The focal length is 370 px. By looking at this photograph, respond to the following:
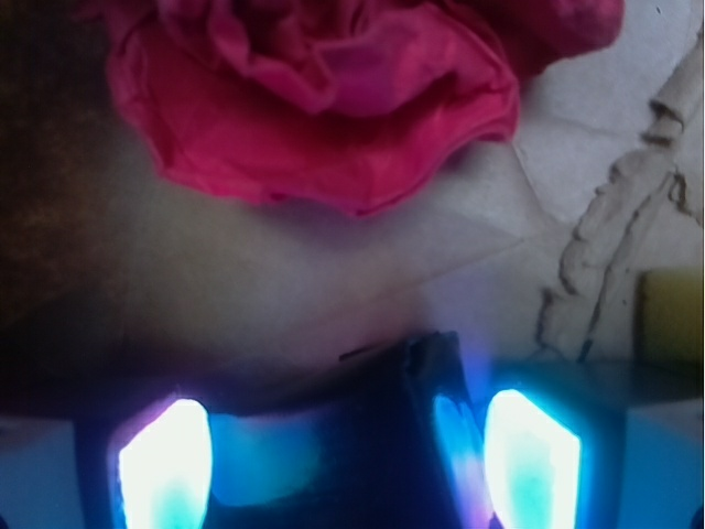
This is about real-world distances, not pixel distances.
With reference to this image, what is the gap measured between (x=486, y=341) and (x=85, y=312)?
0.08 metres

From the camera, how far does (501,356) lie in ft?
0.21

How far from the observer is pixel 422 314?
6.6 cm

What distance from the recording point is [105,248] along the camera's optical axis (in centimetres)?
7.4

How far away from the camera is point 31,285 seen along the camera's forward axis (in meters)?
0.07

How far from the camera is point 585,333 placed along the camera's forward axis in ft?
0.20

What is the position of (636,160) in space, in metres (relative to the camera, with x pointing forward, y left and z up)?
(0.054, -0.048, 0.018)

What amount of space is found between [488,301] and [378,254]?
2.1 cm

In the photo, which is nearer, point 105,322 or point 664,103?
point 664,103

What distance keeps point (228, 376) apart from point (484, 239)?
2.24 inches

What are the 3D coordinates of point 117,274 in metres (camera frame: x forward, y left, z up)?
(0.075, 0.046, -0.001)

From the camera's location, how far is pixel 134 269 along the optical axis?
75mm

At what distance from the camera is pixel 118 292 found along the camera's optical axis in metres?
0.08

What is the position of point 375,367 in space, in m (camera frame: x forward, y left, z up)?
(0.068, -0.007, -0.018)

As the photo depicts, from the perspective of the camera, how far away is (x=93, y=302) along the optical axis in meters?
0.08

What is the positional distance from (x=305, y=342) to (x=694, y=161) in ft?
0.24

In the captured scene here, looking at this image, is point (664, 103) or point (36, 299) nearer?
point (664, 103)

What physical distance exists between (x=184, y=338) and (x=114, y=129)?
0.04 metres

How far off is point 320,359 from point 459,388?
27mm

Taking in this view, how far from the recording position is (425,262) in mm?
64
